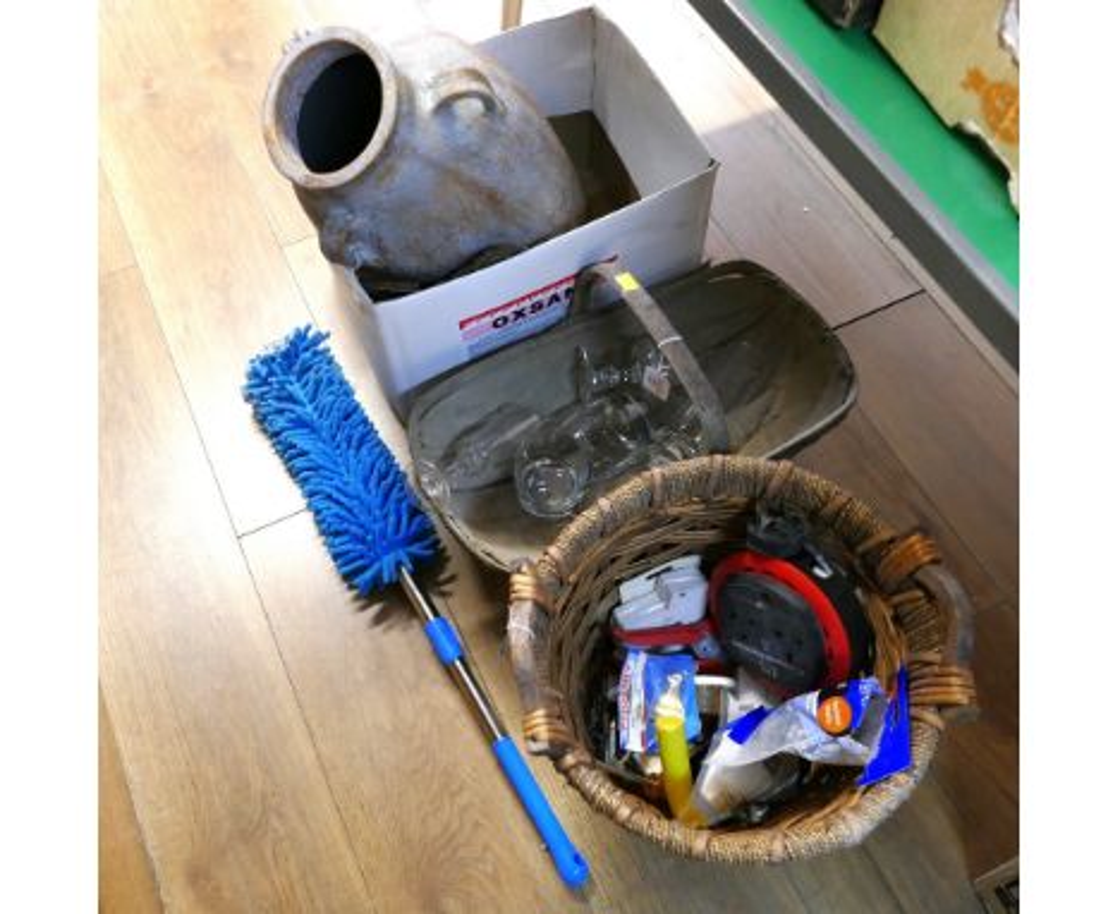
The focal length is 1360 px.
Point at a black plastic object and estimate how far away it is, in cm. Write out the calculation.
Pixel: (788, 606)
Endpoints: (745, 532), (838, 683)
Size in the image = √((838 − 745)² + (683 − 532)²) = 177 px
Actual size ≈ 18.2 cm
Depth = focal length × actual size ÷ size in the image = 1360 × 18.2 ÷ 177 = 139.8 cm
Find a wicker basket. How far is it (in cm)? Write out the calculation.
Pixel: (697, 525)
Endpoints: (510, 606), (970, 678)
Size in the image = √((970 − 510)² + (678 − 606)²) = 466 px
Actual size ≈ 46.8 cm
Depth = focal length × actual size ÷ size in the image = 1360 × 46.8 ÷ 466 = 136.6 cm
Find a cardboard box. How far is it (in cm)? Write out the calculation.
Pixel: (551, 264)
Endpoints: (398, 407), (656, 82)
Size in the image = √((656 − 398)² + (407 − 82)²) = 415 px
Actual size ≈ 50.3 cm
Depth = focal length × actual size ÷ size in the image = 1360 × 50.3 ÷ 415 = 164.8 cm
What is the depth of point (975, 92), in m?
1.179
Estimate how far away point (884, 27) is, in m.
1.255
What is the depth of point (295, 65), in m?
1.512
